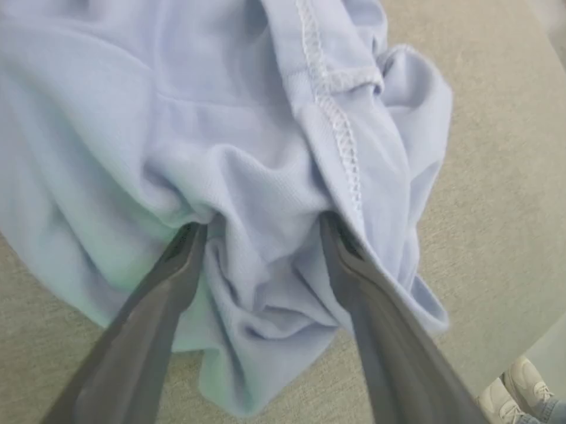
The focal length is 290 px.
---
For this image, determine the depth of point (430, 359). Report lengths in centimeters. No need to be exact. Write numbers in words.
Six centimetres
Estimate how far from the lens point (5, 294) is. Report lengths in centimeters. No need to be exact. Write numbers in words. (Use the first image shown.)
Twelve centimetres
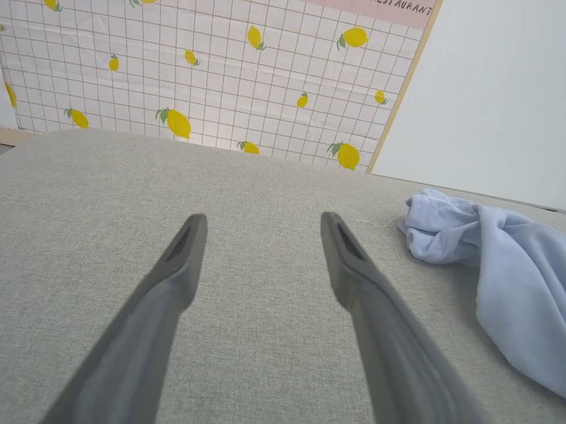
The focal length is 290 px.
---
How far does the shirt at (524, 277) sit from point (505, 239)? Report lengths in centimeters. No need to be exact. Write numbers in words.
Three centimetres
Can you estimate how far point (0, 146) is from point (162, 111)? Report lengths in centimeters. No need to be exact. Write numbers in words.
Sixty-four centimetres
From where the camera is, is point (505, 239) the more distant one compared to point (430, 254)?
No
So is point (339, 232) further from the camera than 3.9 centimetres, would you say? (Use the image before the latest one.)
Yes
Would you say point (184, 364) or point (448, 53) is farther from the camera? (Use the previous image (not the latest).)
Point (448, 53)
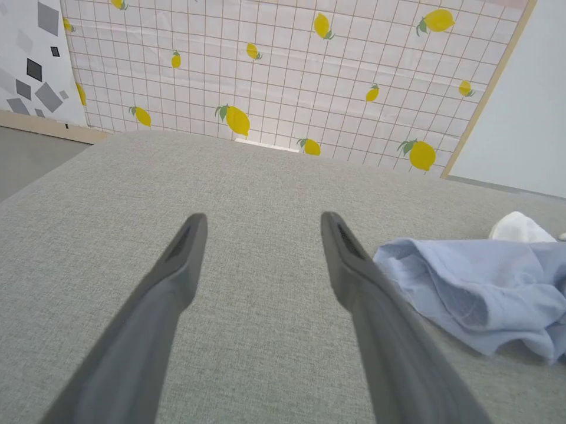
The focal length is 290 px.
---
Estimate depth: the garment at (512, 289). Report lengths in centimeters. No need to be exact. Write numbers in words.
Twenty-one centimetres
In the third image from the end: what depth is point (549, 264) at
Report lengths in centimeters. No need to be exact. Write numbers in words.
Thirty-two centimetres
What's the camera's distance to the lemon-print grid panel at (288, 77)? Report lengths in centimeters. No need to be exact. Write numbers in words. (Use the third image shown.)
Eighty-two centimetres
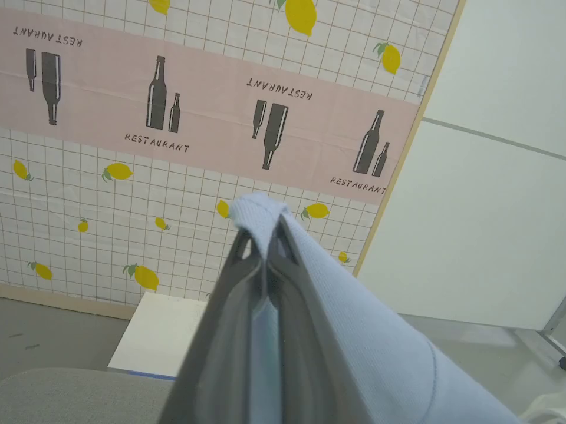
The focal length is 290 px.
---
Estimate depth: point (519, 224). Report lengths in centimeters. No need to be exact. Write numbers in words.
One hundred twenty-one centimetres
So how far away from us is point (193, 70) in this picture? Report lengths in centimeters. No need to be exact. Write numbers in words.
Sixty-eight centimetres
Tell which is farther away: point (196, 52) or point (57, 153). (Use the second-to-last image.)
Point (57, 153)
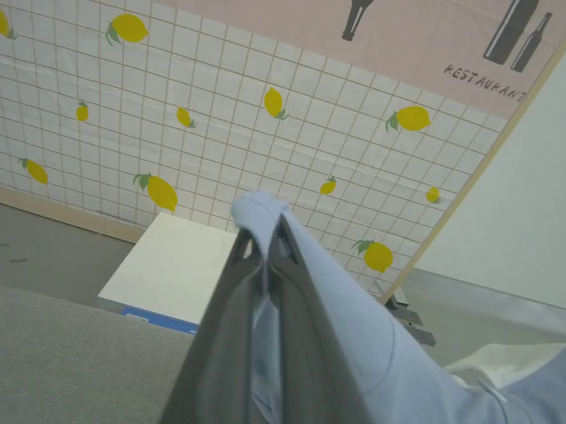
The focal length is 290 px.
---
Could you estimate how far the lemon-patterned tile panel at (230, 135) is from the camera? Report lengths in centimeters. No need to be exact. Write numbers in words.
Sixty-two centimetres
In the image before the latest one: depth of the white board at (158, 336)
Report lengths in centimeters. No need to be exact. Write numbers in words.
Eighty centimetres
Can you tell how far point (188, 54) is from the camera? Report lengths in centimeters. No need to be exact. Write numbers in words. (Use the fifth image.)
Fifty-three centimetres
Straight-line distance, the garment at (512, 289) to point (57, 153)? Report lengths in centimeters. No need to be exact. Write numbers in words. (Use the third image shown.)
One hundred twenty-seven centimetres
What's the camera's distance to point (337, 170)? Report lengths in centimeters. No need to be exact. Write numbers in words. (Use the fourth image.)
Eighty-five centimetres
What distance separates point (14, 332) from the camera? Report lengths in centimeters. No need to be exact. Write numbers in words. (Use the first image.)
Eleven centimetres
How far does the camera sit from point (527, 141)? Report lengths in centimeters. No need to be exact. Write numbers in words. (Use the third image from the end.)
One hundred two centimetres
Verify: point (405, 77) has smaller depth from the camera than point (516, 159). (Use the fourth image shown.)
Yes
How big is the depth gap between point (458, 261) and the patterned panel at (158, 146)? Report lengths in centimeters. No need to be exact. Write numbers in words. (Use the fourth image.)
Fifty-one centimetres
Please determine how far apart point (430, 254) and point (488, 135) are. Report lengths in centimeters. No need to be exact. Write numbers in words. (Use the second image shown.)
One hundred fourteen centimetres
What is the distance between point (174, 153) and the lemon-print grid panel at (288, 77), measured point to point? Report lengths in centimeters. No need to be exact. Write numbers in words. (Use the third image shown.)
Fifty-six centimetres
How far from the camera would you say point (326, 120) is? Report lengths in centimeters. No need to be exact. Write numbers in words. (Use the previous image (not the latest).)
Seventy-eight centimetres
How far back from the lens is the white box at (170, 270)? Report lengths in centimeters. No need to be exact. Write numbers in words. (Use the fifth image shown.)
Sixty centimetres
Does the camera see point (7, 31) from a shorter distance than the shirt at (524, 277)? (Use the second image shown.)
No
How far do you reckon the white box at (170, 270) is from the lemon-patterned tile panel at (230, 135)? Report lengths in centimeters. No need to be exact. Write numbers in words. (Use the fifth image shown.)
Thirty-two centimetres
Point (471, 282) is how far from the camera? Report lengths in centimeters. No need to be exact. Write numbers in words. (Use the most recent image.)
One hundred six centimetres
